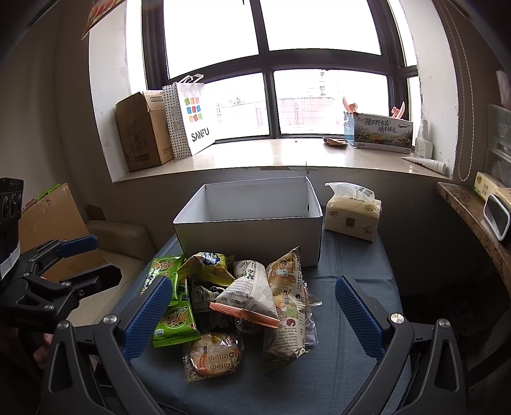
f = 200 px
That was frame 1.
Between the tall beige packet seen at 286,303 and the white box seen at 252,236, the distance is 6in.
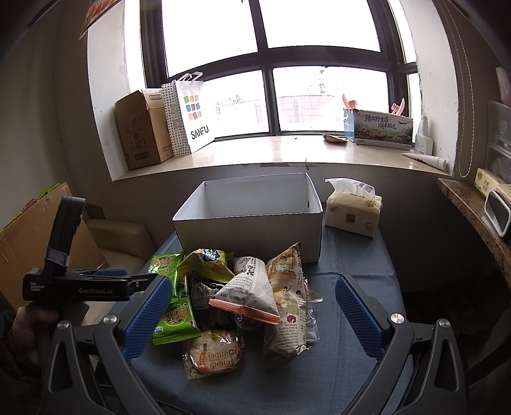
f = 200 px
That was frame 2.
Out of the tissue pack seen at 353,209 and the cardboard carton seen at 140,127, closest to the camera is the tissue pack.
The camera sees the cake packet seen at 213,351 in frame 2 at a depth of 9in.
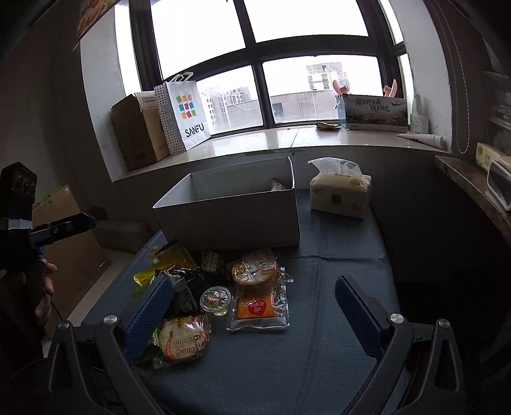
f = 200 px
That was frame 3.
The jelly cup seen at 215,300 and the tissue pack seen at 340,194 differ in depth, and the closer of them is the jelly cup.
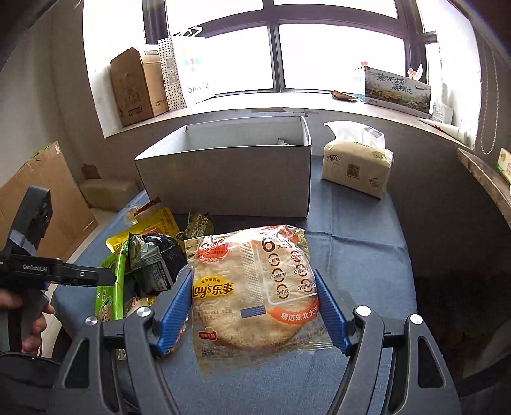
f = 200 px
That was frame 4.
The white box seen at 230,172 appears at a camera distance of 11in.
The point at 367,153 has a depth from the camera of 12in.
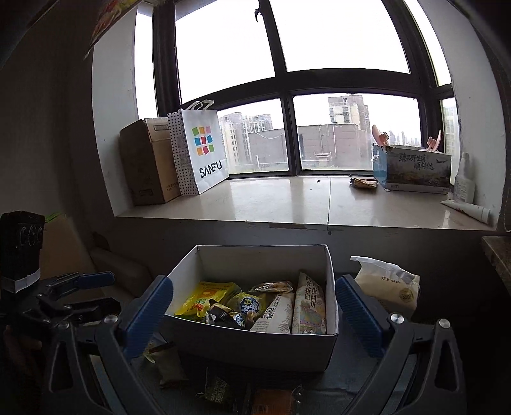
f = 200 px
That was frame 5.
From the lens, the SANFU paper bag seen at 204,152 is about 35in away.
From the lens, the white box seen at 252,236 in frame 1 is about 14in away.
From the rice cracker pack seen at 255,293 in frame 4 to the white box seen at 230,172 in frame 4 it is 8in.
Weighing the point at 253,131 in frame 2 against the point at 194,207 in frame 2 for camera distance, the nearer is the point at 194,207 in frame 2.
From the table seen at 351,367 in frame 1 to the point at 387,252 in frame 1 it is 22in.
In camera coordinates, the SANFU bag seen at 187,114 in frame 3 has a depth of 36in.
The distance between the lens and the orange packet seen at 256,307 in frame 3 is 10in.
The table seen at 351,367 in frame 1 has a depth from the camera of 8in.
